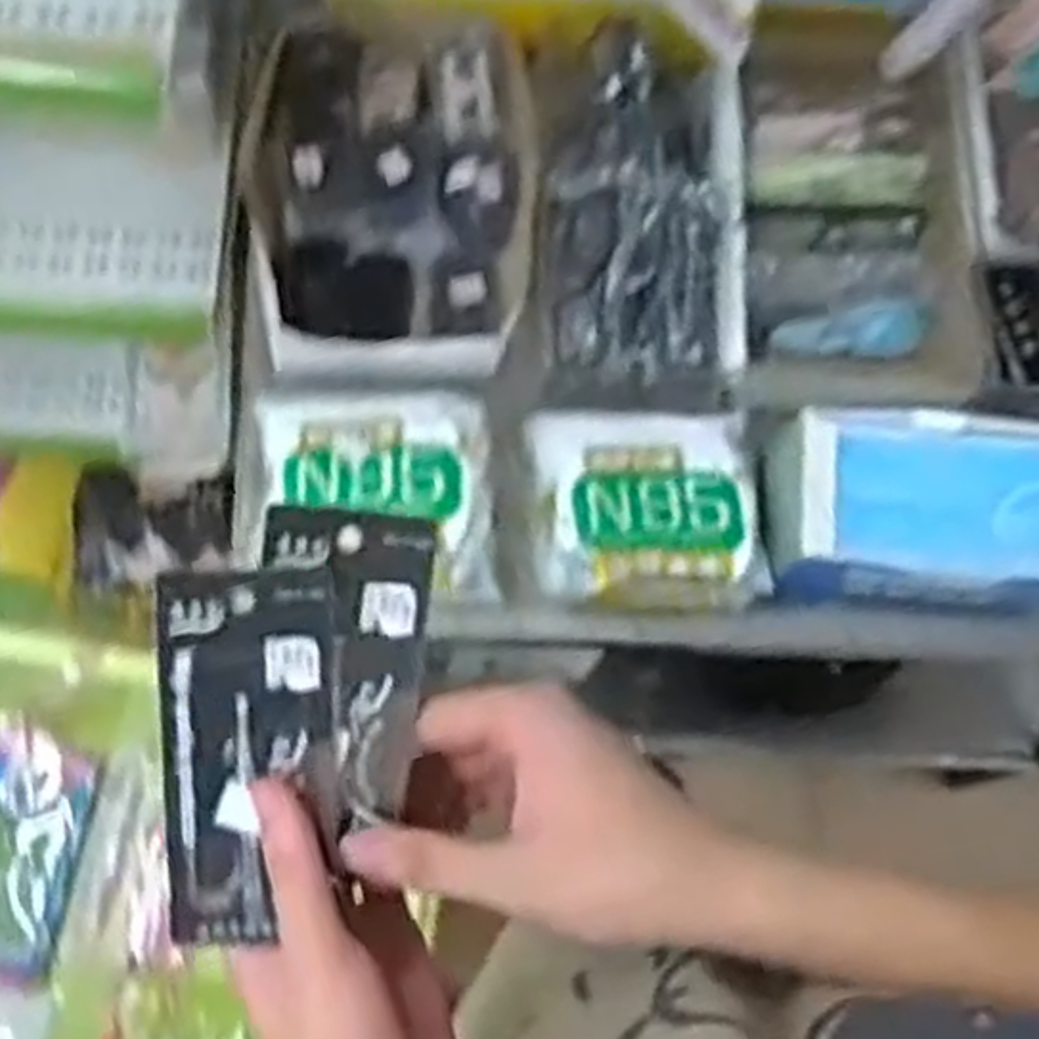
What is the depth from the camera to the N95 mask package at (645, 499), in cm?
87.6
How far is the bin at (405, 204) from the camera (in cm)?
98.5
